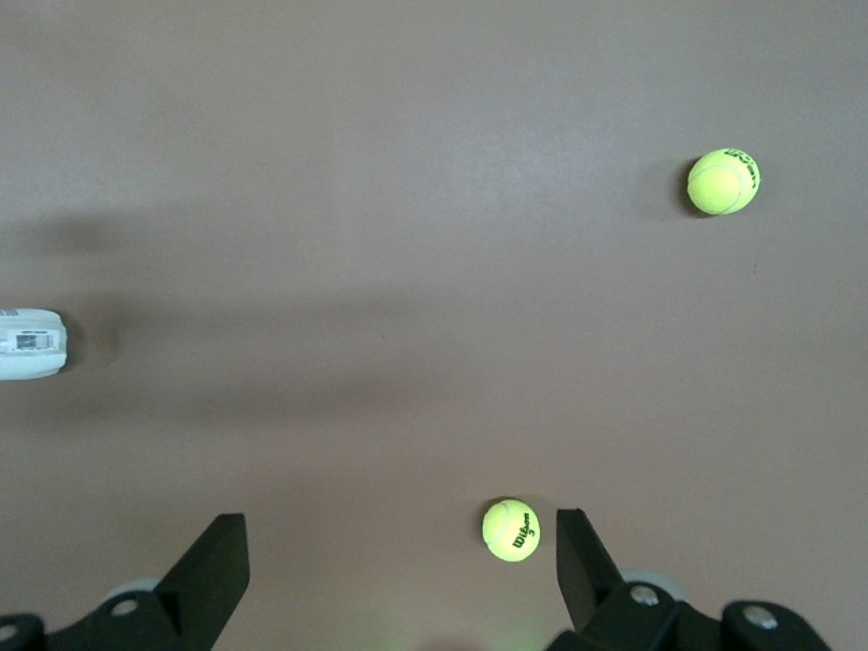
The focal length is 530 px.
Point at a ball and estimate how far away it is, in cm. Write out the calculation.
Location: (724, 176)
Edge pixels: (724, 149), (724, 213)
Size in the image = 213 − 149 = 64 px
Physical size ≈ 6.3 cm
Depth = focal length × physical size ÷ size in the image = 530 × 6.3 ÷ 64 = 52.2 cm
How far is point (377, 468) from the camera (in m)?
0.641
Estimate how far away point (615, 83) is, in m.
0.551
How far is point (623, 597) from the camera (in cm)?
10.5
